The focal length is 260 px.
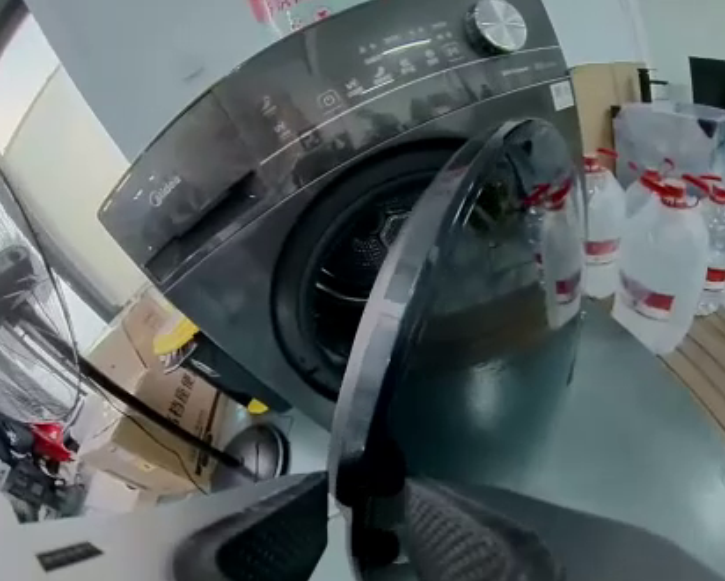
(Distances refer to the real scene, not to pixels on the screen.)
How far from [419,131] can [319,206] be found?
128mm

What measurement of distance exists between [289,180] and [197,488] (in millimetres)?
1263

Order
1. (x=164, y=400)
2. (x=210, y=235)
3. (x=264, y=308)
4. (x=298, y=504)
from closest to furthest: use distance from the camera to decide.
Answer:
(x=298, y=504)
(x=210, y=235)
(x=264, y=308)
(x=164, y=400)

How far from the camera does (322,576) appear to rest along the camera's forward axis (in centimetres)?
46.8

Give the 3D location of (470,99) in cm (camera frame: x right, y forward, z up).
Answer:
(10.9, 24.4, 20.2)

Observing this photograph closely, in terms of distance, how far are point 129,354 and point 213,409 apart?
47.5cm

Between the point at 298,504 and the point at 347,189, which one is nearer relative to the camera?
the point at 298,504

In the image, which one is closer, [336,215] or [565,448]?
[336,215]

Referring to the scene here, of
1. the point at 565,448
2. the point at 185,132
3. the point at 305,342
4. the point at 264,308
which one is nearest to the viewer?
the point at 185,132

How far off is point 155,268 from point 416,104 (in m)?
0.341

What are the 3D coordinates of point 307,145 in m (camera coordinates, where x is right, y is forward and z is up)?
(-0.053, 0.248, 0.142)

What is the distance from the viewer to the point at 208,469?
2.966 ft

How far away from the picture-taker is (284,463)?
32.63 inches

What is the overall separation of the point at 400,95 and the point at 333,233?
0.158 m

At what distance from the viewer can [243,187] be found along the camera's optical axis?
0.258 meters

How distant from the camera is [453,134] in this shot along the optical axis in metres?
0.261

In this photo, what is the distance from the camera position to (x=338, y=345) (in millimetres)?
445

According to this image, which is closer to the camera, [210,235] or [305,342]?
[210,235]

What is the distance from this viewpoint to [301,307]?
349 mm

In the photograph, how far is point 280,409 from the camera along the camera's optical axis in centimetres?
102.6

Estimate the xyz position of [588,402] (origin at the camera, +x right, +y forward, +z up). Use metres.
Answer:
(0.603, 0.530, -0.271)

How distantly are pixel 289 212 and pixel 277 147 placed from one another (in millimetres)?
66

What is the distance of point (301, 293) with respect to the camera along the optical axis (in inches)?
13.30
